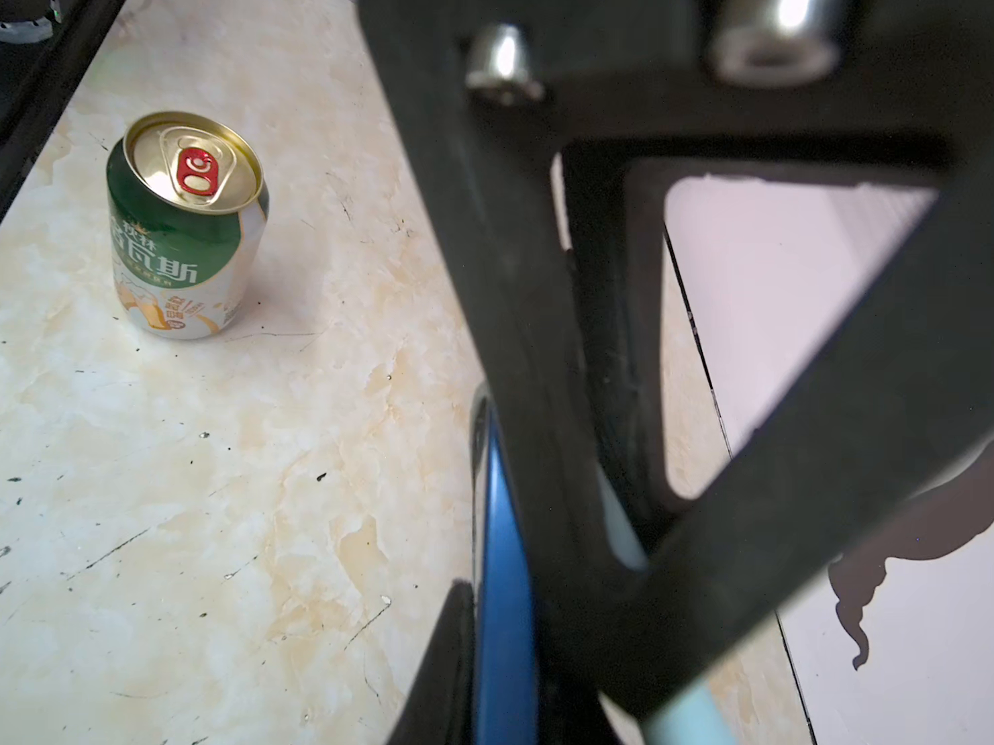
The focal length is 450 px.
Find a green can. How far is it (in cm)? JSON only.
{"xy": [185, 174], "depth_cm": 20.5}
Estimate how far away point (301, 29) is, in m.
0.458
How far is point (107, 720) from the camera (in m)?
0.201
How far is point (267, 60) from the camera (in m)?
0.414
